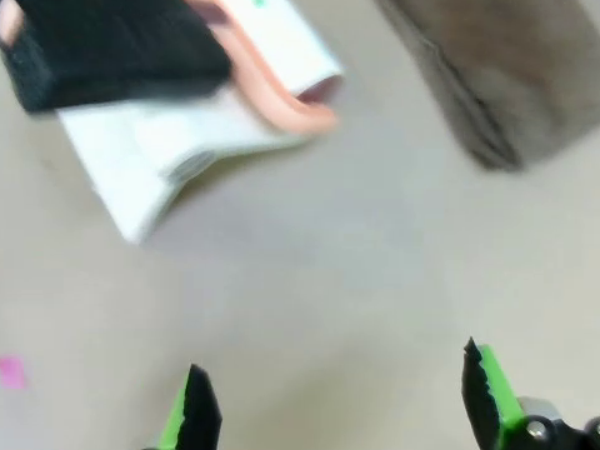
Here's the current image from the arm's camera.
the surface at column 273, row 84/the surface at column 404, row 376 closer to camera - the surface at column 273, row 84
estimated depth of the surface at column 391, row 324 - 267 mm
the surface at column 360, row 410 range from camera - 261 mm
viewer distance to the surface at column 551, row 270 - 279 mm
